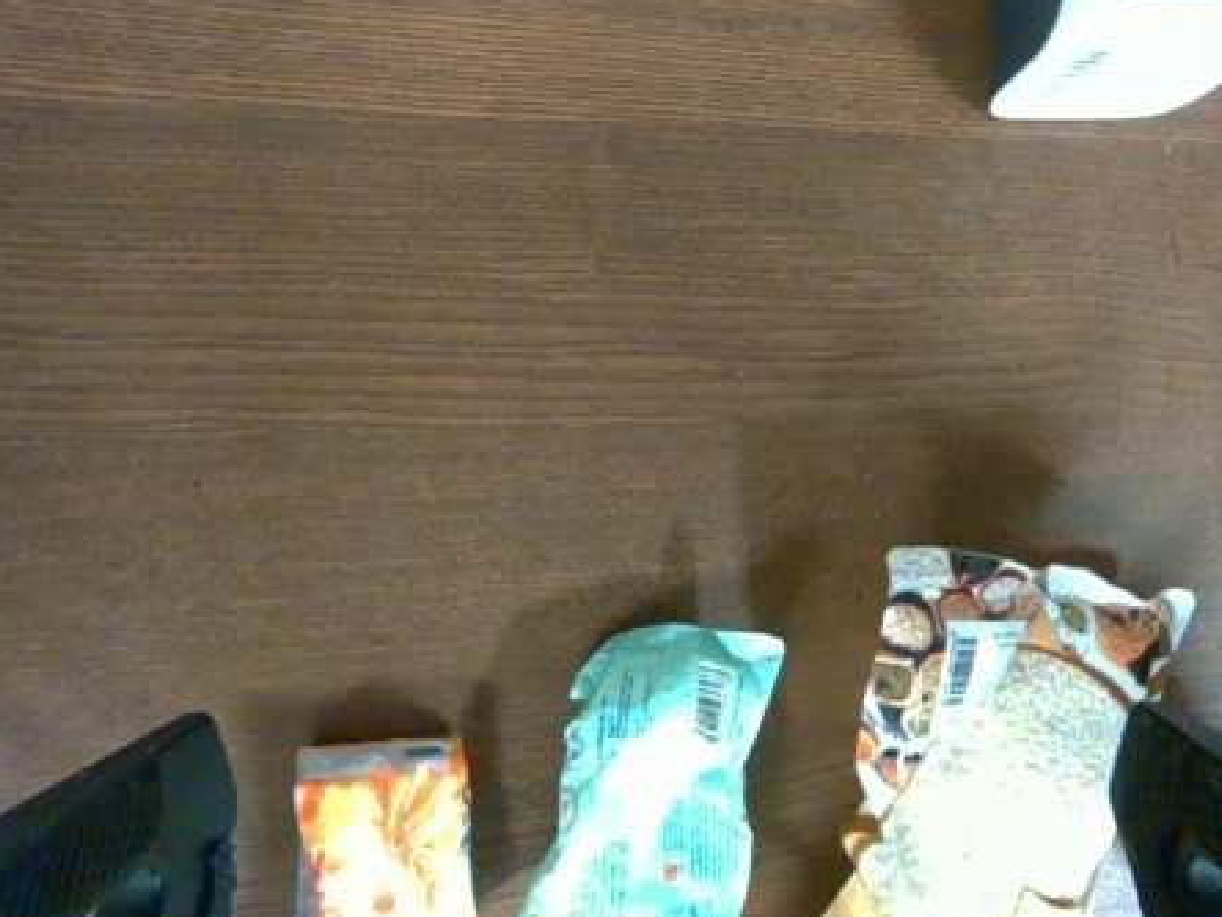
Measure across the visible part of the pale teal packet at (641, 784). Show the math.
Real size ≈ 6.2 cm
Opposite edges: (562, 772), (744, 800)
Apparent size = sqrt((744 - 562)^2 + (800 - 772)^2) = 184 px
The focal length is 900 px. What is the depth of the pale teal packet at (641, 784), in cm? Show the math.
Distance from the camera = focal length * real size / apparent size = 900 * 6.2 / 184 = 30.3 cm
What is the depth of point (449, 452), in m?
0.304
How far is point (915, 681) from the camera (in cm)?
29.0
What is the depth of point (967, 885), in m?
0.323
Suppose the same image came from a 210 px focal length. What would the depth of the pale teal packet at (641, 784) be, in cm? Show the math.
Distance from the camera = focal length * real size / apparent size = 210 * 6.2 / 184 = 7.1 cm
